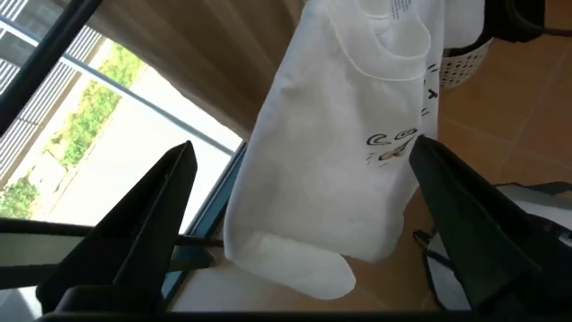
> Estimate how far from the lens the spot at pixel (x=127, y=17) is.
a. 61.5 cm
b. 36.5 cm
a. 61.5 cm
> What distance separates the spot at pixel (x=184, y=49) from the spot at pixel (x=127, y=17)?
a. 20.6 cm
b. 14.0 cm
b. 14.0 cm
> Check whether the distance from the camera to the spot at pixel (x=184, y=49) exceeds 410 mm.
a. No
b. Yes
b. Yes
